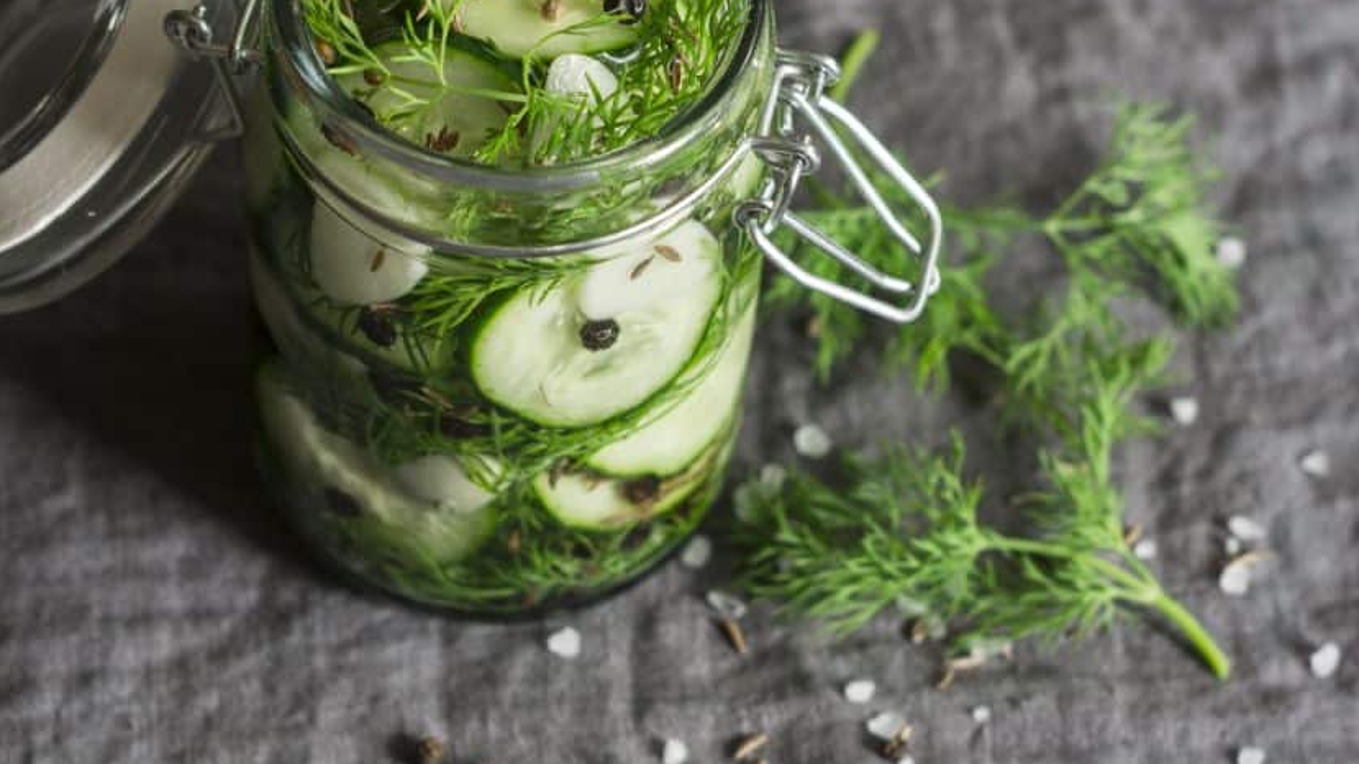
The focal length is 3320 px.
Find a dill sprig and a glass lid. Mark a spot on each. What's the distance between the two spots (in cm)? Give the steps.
Dill sprig: pixel (1040, 391), depth ≈ 66.7 cm
Glass lid: pixel (48, 104), depth ≈ 57.6 cm
Difference across the image ≈ 19.0 cm
Depth difference = 66.7 - 57.6 = 9.1 cm
Distance = √(difference across the image² + depth difference²) = √(19.0² + 9.1²) = 21.1 cm
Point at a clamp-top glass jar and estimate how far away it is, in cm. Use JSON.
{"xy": [451, 184], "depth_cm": 52.7}
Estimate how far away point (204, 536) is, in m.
0.647
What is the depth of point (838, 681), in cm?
63.7
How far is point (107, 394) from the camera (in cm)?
66.3
